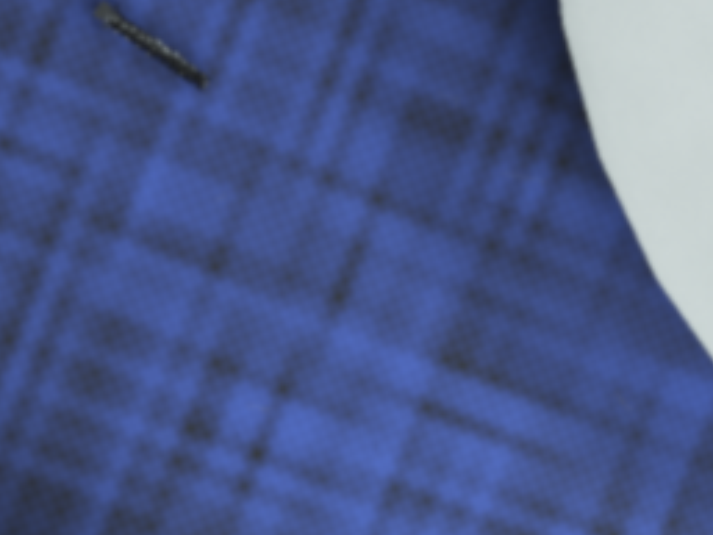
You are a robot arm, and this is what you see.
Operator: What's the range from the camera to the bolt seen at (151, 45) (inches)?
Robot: About 7.8 inches
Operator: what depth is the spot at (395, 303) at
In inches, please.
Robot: About 7.8 inches
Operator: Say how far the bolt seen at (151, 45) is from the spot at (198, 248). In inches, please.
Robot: About 1.3 inches
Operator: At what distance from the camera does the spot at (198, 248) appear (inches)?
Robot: About 7.8 inches
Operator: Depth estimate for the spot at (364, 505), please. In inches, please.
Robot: About 7.8 inches
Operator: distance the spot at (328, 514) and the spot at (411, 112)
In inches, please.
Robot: About 2.6 inches
